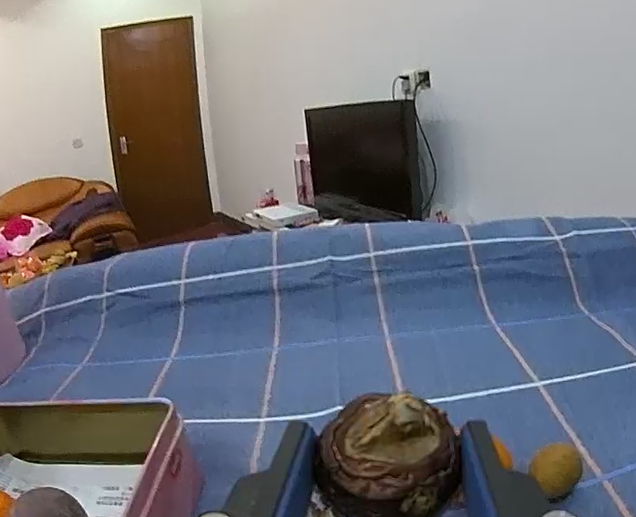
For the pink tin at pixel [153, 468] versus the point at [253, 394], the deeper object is the point at [253, 394].
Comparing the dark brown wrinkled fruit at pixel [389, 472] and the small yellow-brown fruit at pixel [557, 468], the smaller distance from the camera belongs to the dark brown wrinkled fruit.
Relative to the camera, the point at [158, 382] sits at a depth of 34 cm.
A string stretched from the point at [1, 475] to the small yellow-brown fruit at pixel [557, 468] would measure 32 cm.
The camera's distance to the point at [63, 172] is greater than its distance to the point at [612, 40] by 276 cm.
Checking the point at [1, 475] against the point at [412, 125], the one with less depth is the point at [1, 475].
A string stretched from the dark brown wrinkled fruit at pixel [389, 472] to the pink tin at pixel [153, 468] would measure 13 cm.
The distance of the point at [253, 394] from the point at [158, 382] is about 8 cm.
